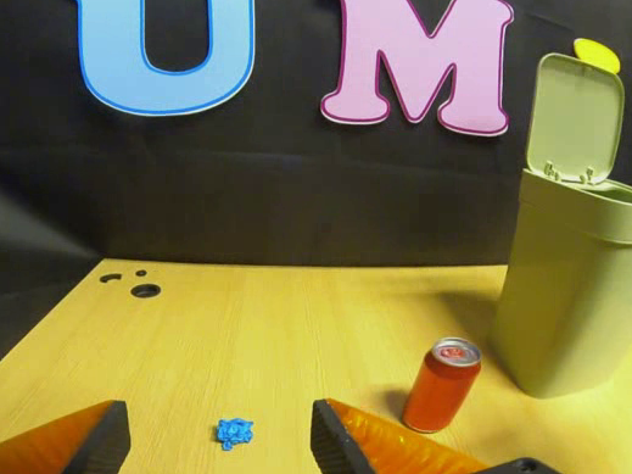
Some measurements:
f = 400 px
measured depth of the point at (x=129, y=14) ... 18.6 inches
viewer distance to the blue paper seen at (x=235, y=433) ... 13.3 inches
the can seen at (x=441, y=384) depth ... 13.9 inches
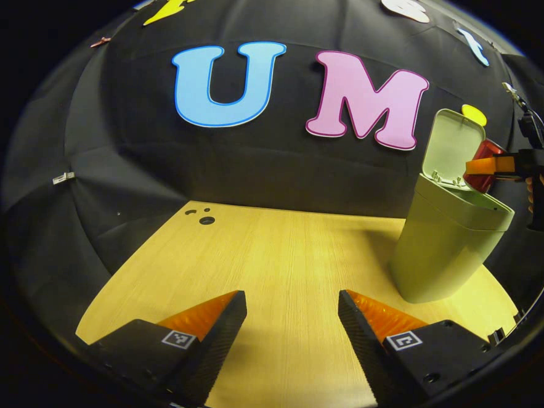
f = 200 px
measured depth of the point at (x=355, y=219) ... 27.4 inches
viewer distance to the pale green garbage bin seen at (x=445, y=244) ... 9.6 inches
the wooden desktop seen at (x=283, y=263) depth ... 18.9 inches
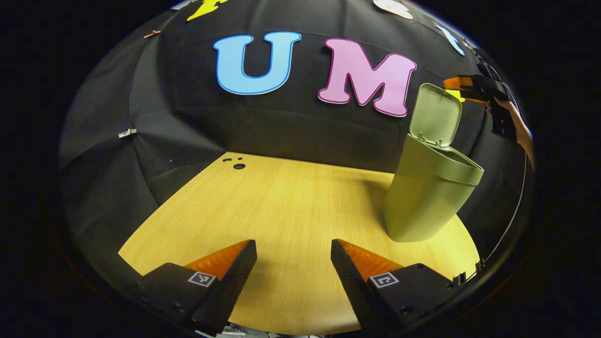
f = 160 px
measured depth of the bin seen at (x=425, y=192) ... 10.6 inches
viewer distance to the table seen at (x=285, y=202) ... 19.2 inches
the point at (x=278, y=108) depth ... 22.0 inches
